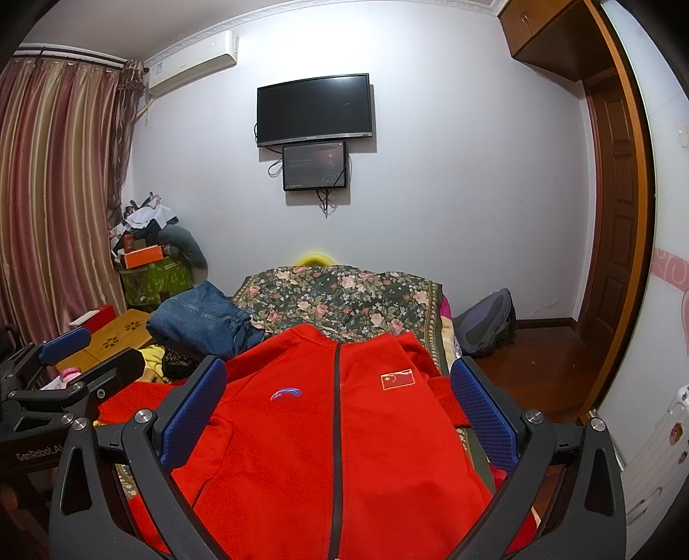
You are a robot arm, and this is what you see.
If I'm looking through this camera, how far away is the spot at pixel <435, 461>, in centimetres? about 26.0 centimetres
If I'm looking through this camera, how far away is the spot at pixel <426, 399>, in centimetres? about 38.6 centimetres
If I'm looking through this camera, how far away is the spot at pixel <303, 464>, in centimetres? about 27.8 centimetres
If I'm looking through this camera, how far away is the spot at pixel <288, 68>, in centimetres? about 130.6 centimetres
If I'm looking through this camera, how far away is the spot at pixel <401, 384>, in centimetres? about 43.4 centimetres
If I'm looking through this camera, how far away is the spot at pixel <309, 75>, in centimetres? about 131.4 centimetres
